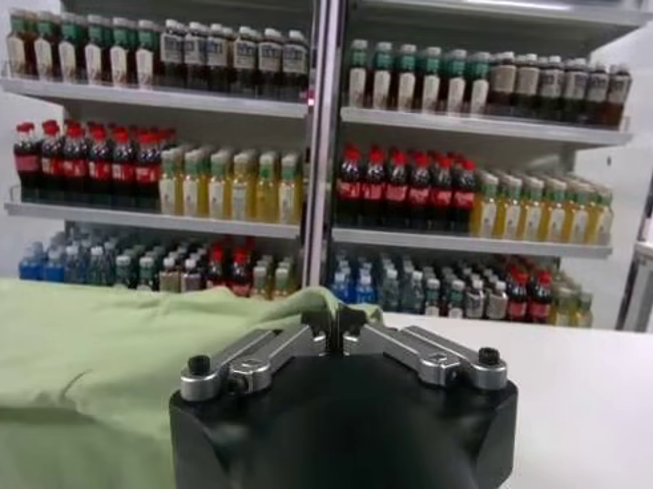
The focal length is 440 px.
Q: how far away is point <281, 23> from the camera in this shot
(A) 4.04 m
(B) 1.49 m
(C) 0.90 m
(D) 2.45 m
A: (B)
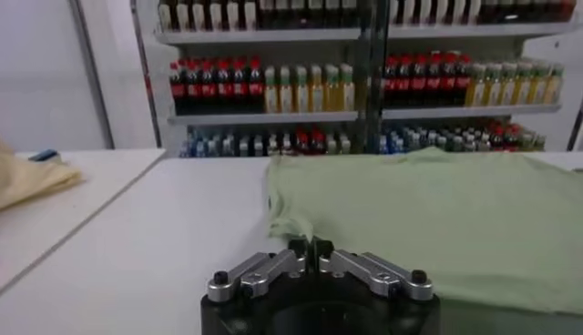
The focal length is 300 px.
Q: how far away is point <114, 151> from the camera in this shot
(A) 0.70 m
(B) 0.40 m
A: (A)
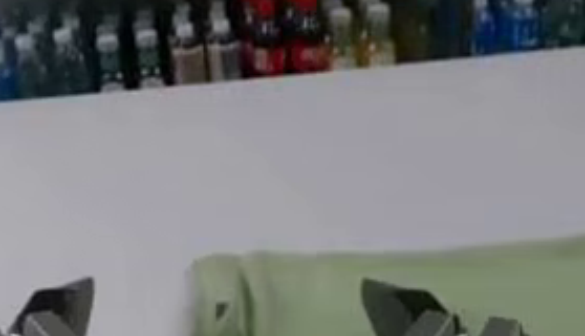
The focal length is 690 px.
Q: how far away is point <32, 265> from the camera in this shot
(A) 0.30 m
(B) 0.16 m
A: (A)
